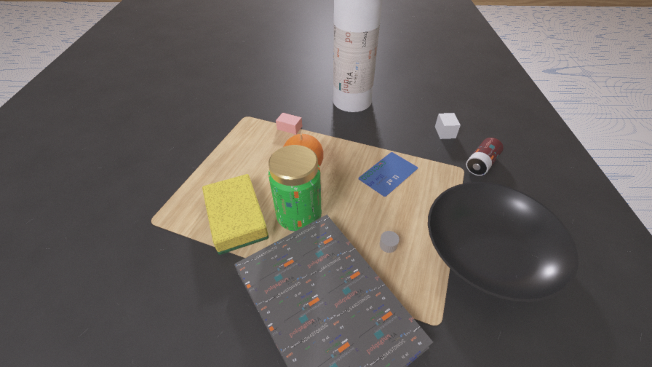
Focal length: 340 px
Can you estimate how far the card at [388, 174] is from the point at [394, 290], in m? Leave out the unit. 0.190
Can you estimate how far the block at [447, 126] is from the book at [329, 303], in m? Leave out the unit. 0.360
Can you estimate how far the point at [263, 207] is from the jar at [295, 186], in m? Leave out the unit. 0.114
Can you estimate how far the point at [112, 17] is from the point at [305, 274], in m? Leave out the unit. 0.991
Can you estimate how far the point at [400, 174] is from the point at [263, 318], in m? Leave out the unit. 0.293
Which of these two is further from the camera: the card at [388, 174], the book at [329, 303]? card
